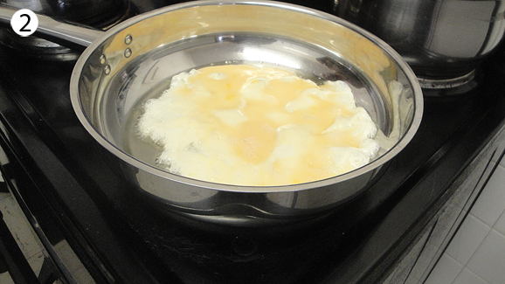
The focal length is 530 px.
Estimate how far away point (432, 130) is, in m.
0.413
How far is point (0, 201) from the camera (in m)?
0.530
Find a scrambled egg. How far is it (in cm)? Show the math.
Location: (258, 128)
Edges: (139, 121), (375, 135)
Apparent size = √((375 - 139)² + (135 - 121)²) = 236 px
Physical size ≈ 17.0 cm
Distance = focal length · physical size / apparent size = 530 · 17.0 / 236 = 38.2 cm
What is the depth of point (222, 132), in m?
0.374
